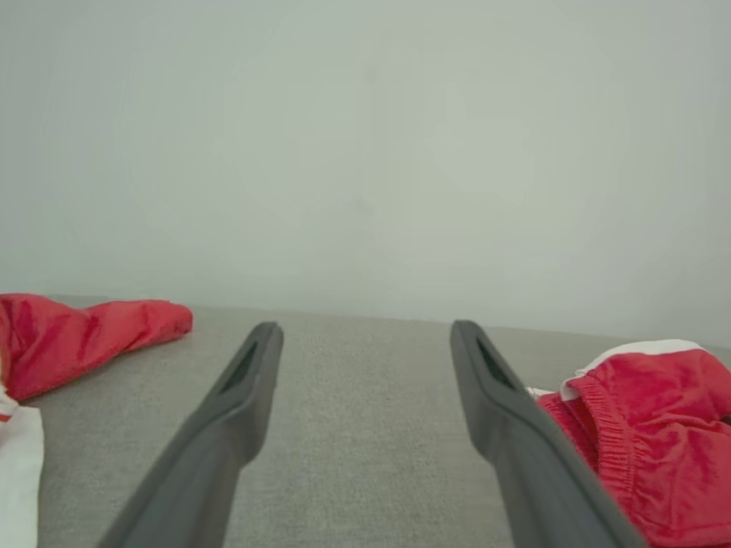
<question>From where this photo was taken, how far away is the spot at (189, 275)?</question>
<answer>Close to 55.9 cm.</answer>
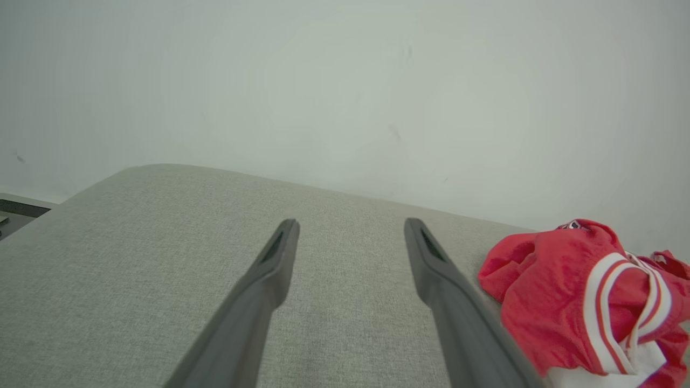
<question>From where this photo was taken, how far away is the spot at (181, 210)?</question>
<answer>Close to 29.0 cm.</answer>
